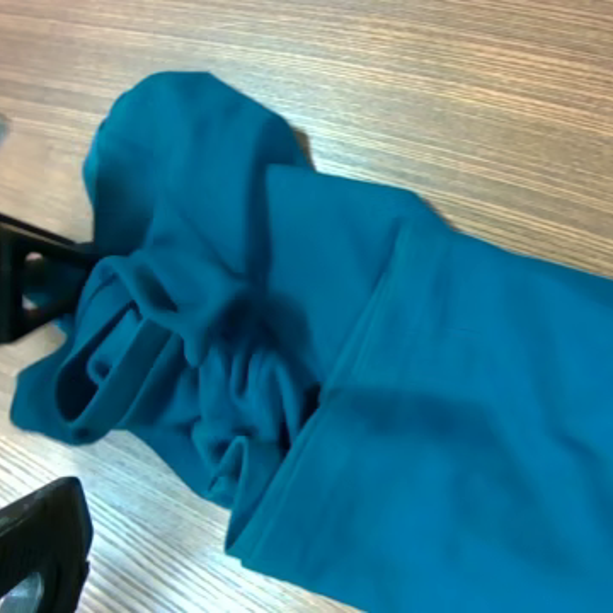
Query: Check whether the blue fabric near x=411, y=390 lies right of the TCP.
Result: yes
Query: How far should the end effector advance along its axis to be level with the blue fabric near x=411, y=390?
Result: roughly 0.177 m
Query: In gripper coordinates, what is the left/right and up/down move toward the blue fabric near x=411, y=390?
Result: 0.023 m to the right, 0.092 m down
